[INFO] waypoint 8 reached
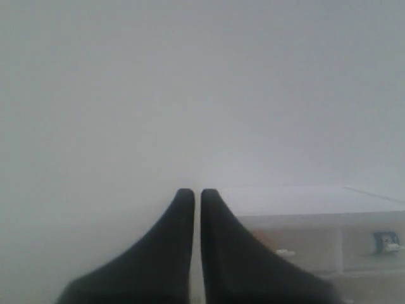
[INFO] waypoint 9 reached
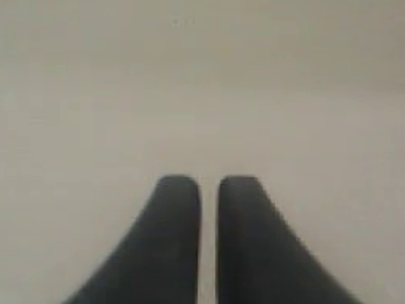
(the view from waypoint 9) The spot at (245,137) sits forty-five centimetres from the camera.
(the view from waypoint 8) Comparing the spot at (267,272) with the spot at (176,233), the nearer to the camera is the spot at (267,272).
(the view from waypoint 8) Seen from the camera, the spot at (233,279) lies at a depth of six centimetres.
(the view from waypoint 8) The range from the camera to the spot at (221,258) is seven centimetres.
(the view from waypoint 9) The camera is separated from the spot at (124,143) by forty-five centimetres.
